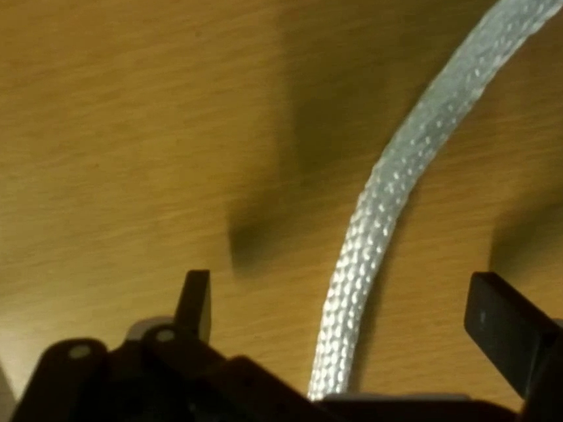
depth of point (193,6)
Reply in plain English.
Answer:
By my estimate, point (193,6) is 140 millimeters from the camera.
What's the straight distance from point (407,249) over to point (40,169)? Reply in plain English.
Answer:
The 3D distance between point (407,249) and point (40,169) comes to 127 millimeters.
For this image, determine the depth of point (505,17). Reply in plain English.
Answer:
Point (505,17) sits 142 millimeters from the camera.
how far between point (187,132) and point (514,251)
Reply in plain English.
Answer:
The real-world distance between point (187,132) and point (514,251) is approximately 119 millimeters.
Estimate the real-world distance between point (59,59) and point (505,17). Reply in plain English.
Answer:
The distance from point (59,59) to point (505,17) is 130 millimeters.
